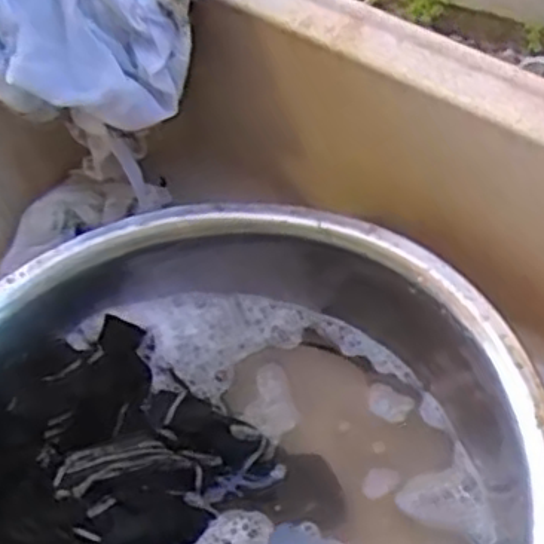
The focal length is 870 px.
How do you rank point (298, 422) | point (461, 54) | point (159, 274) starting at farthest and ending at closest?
point (159, 274), point (298, 422), point (461, 54)

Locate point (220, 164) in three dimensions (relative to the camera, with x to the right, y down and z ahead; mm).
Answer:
(-41, -88, 714)

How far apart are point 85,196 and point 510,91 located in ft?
1.130

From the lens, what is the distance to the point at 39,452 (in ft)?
1.865

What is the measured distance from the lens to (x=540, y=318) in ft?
1.921

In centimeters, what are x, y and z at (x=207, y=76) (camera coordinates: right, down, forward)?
(-4.9, -14.9, 67.0)

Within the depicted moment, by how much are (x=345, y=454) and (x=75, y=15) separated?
0.337 metres

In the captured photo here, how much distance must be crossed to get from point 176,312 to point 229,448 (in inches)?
4.76

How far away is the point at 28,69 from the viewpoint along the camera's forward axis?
575mm

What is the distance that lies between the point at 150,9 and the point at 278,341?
0.241 m

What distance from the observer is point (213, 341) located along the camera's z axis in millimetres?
628

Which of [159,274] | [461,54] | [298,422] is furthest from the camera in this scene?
[159,274]

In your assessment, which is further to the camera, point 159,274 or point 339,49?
point 159,274

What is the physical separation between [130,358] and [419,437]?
0.201 meters

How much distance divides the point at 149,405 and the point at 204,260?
0.120 metres

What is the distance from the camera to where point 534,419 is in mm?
471

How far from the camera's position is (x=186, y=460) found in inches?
21.78

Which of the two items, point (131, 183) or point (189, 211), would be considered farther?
point (131, 183)

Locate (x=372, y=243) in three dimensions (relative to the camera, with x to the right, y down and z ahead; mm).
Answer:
(65, -19, 565)

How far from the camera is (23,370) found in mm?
594

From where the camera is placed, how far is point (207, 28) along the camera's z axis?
63.3cm

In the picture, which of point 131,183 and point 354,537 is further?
point 131,183

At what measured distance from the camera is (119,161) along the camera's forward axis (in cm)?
67.6
